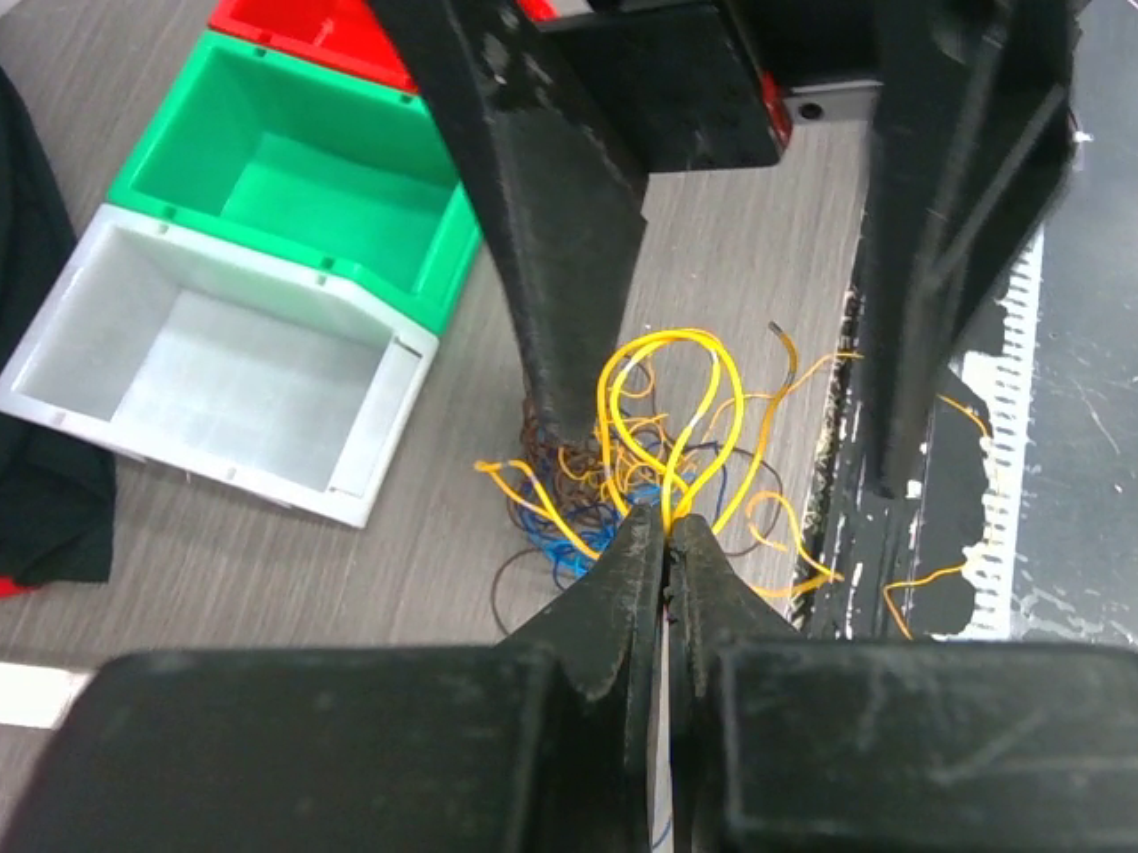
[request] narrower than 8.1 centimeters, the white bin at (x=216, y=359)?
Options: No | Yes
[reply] No
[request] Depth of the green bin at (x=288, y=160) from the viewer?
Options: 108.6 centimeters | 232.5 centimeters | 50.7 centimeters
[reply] 50.7 centimeters
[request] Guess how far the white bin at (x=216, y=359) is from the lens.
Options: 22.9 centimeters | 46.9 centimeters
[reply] 46.9 centimeters
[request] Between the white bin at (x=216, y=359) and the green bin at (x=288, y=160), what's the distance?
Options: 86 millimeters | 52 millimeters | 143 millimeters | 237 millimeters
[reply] 143 millimeters
